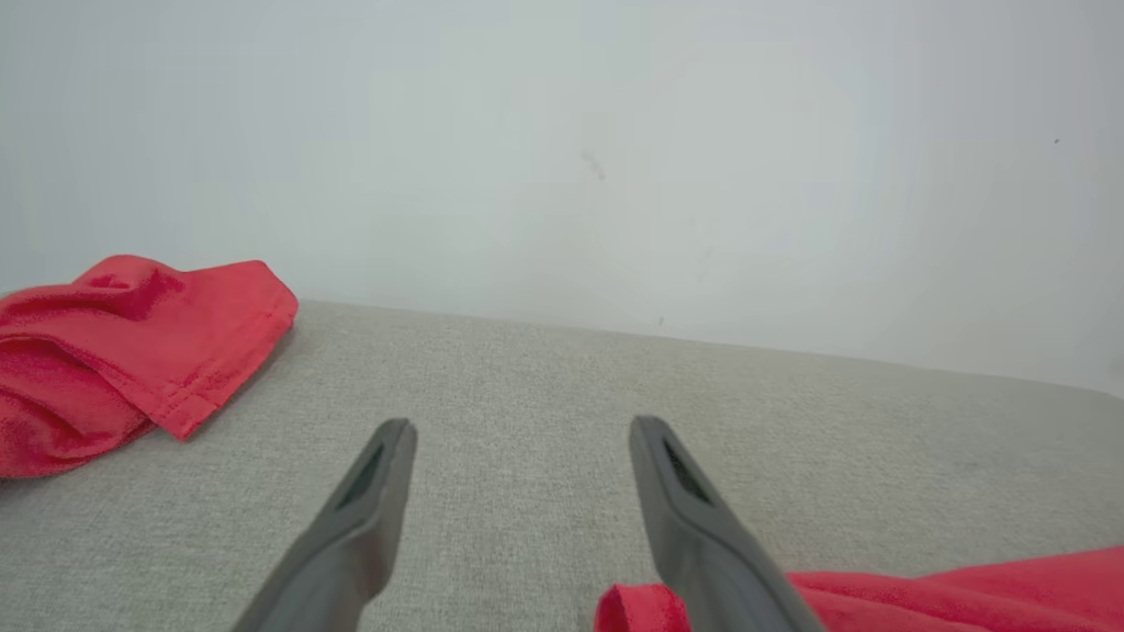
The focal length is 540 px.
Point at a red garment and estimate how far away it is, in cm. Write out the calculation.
Position in the image: (10, 392)
Endpoints: (7, 298), (67, 468)
Size in the image = sqrt((67 - 7)**2 + (468 - 298)**2) = 180 px
True size ~ 7.2 cm
Depth = focal length * true size / size in the image = 540 * 7.2 / 180 = 21.6 cm
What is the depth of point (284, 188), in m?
0.591
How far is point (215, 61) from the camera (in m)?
0.523
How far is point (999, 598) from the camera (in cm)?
19.8
